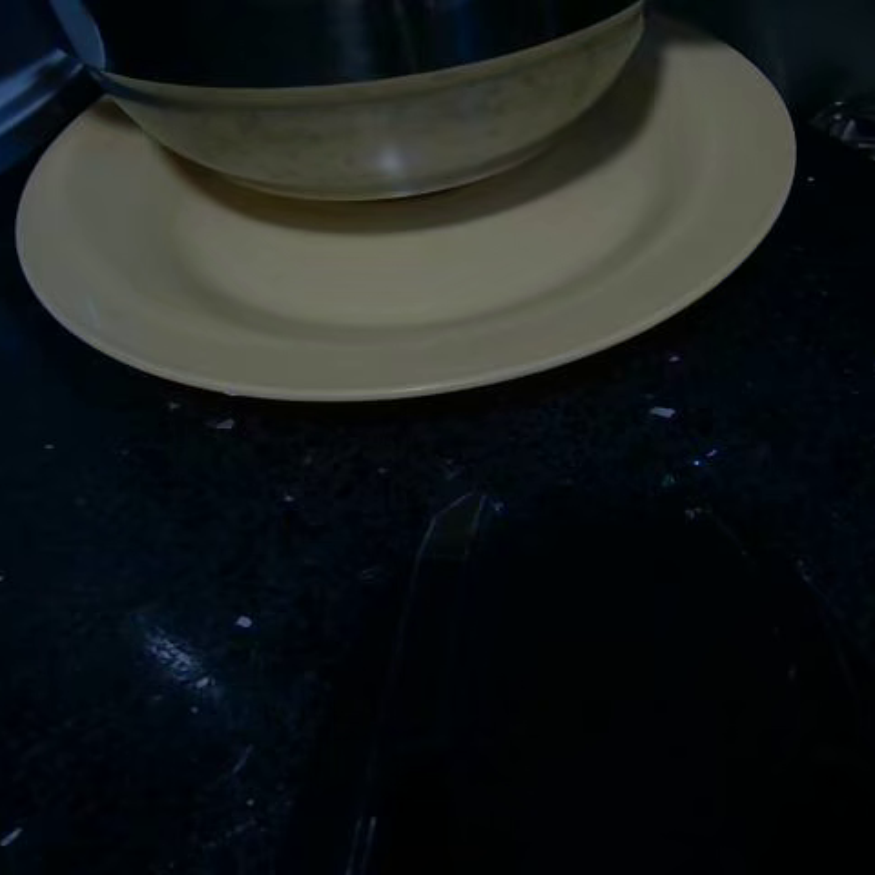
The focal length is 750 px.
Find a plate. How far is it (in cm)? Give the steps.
Pixel: (412, 274)
Opposite edges: (28, 281), (794, 175)
Size in pixels = sqrt((794 - 28)^2 + (281 - 175)^2) = 773 px
Physical size: about 19.4 cm
Distance = focal length * physical size / size in pixels = 750 * 19.4 / 773 = 18.8 cm
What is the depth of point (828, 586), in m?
0.13
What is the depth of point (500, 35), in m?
0.16
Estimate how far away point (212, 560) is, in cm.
14.1
